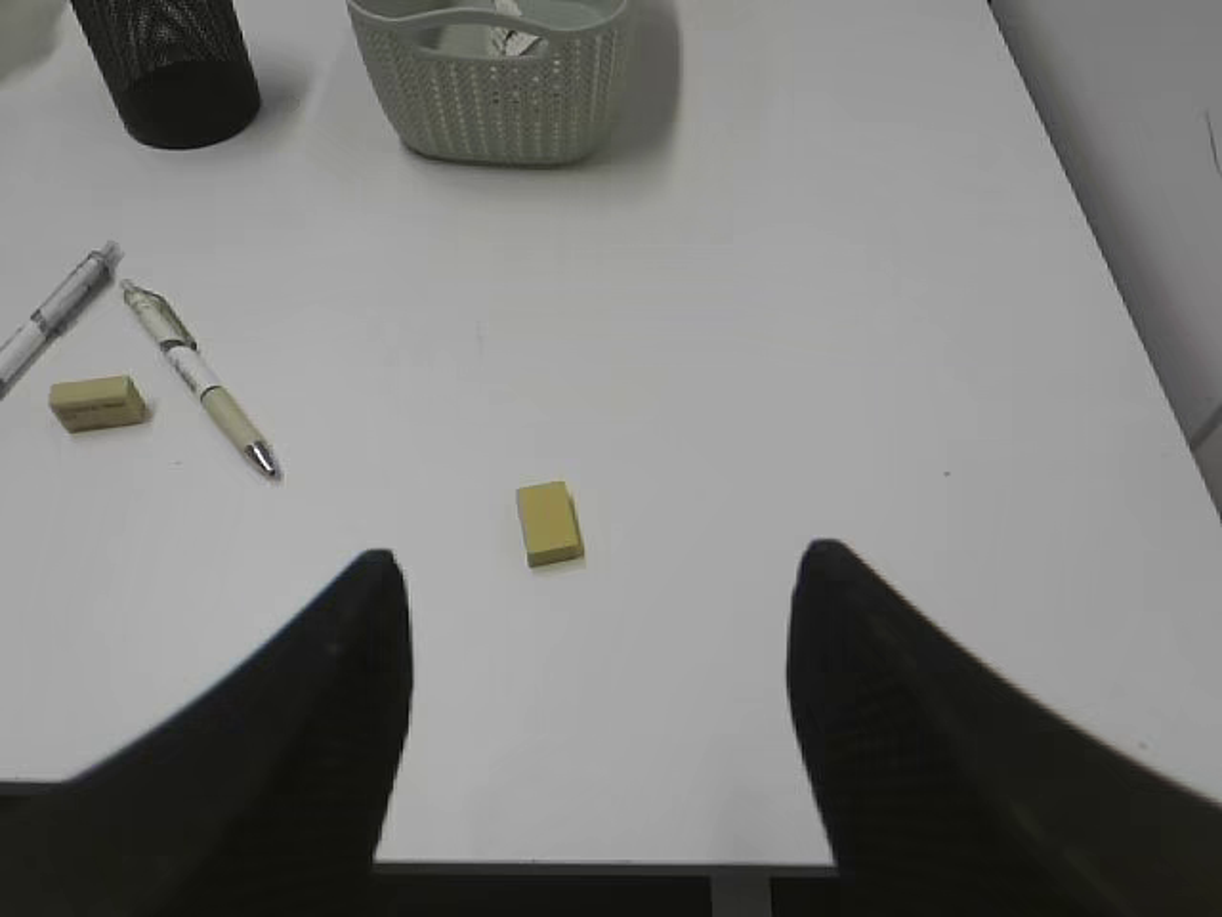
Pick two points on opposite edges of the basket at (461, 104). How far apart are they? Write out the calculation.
Actual size: about 13.2 cm
Edges: (373, 83), (625, 83)
Apparent size = 625 - 373 = 252 px
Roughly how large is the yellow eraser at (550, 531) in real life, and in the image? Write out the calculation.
Actual size: about 3.3 cm
Edges: (541, 486), (557, 563)
Apparent size = sqrt((557 - 541)^2 + (563 - 486)^2) = 79 px
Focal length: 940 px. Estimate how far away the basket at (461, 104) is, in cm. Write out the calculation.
Depth = focal length * actual size / apparent size = 940 * 13.2 / 252 = 49.2 cm
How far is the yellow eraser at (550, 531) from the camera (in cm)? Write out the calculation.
Depth = focal length * actual size / apparent size = 940 * 3.3 / 79 = 39.3 cm
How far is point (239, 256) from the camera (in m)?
0.481
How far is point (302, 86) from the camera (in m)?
0.572
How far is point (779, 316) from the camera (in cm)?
46.2
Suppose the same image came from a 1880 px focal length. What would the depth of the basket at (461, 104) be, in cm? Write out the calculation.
Depth = focal length * actual size / apparent size = 1880 * 13.2 / 252 = 98.5 cm
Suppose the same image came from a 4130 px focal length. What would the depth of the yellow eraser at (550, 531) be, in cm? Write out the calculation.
Depth = focal length * actual size / apparent size = 4130 * 3.3 / 79 = 172.5 cm
